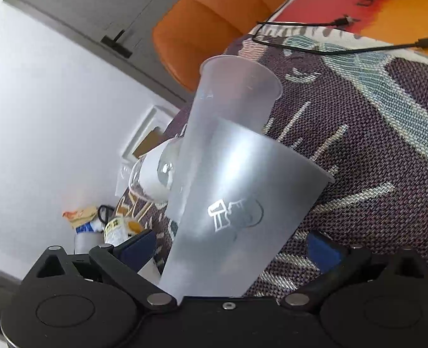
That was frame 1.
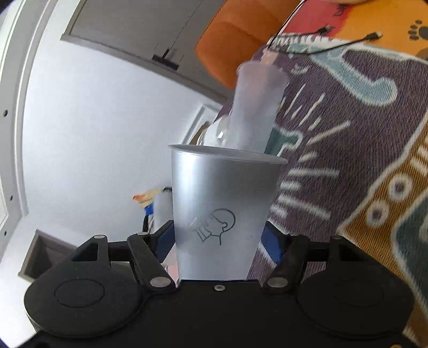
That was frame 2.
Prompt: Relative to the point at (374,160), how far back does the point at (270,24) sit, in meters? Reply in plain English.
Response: Something like 0.419 metres.

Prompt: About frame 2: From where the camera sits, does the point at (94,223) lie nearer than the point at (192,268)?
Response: no

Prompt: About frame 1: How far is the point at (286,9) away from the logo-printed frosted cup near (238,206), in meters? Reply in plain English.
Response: Approximately 0.391 metres.

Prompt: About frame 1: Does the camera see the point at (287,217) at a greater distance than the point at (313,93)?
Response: no

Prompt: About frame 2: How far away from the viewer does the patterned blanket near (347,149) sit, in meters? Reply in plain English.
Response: Somewhere near 0.161 metres.

